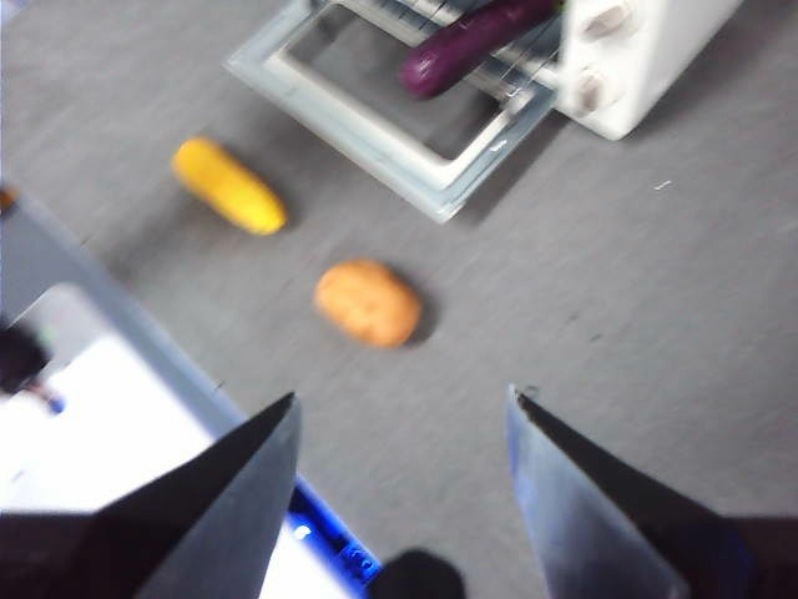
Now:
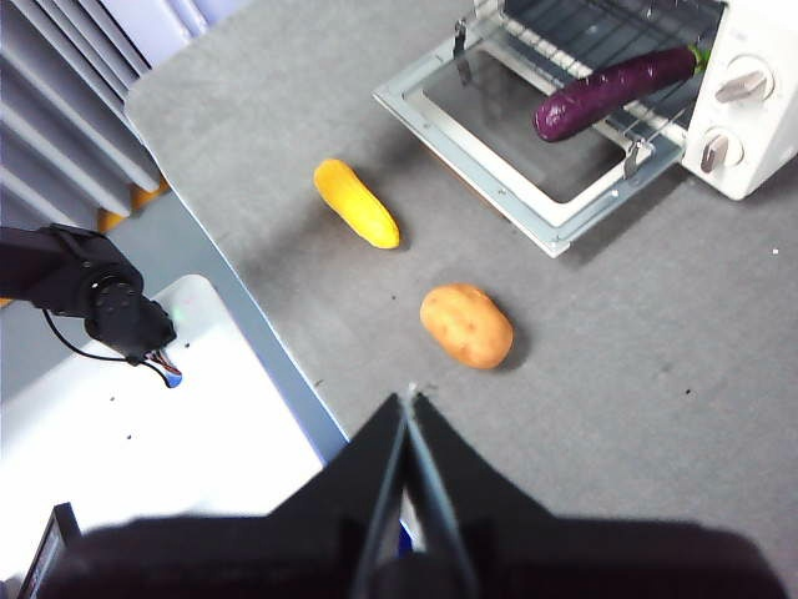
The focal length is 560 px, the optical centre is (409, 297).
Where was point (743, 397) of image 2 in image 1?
[645, 333]
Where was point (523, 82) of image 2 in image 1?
[387, 36]
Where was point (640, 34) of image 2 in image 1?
out of view
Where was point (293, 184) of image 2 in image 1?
[155, 171]
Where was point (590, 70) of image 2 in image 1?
[455, 17]
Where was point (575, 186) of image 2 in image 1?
[459, 142]
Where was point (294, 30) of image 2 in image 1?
out of view
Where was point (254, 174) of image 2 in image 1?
[108, 165]
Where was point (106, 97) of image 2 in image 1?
out of view
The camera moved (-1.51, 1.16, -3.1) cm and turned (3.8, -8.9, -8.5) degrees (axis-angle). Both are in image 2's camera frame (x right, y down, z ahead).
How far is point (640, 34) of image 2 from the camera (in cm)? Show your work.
Match in image 1: out of view, so can't triangulate
Depth by eye ≈ 60.1 cm
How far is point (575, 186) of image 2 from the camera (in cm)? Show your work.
Match in image 1: (459, 142)
Lens distortion: small
With the camera's turn undone = (459, 142) rotated by (-3.8, 8.9, 8.5) degrees = (567, 193)
Parallax in x = 567 − 575 = -8 px, too small to triangulate
Depth by eye ≈ 58.1 cm
